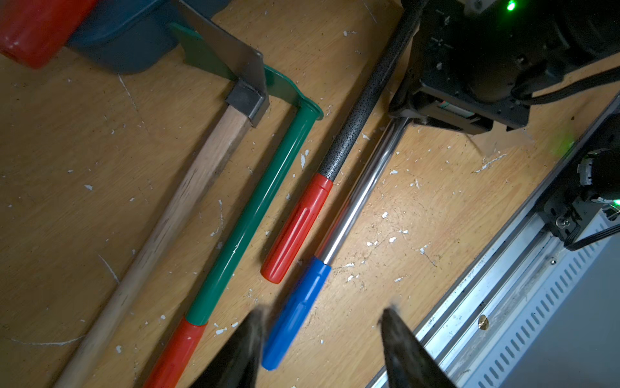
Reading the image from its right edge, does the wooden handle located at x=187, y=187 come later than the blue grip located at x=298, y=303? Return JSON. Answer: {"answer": "yes"}
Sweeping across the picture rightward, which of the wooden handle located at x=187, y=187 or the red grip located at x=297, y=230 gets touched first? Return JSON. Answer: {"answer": "the wooden handle"}
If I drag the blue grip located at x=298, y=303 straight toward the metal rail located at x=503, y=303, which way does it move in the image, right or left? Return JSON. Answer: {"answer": "right"}
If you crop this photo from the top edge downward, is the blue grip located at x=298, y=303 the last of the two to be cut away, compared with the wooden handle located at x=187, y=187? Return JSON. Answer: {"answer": "yes"}
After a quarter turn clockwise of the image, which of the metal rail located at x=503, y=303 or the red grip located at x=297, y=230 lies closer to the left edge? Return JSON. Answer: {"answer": "the metal rail"}
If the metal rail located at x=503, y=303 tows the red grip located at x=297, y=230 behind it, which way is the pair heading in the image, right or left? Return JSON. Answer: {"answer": "right"}
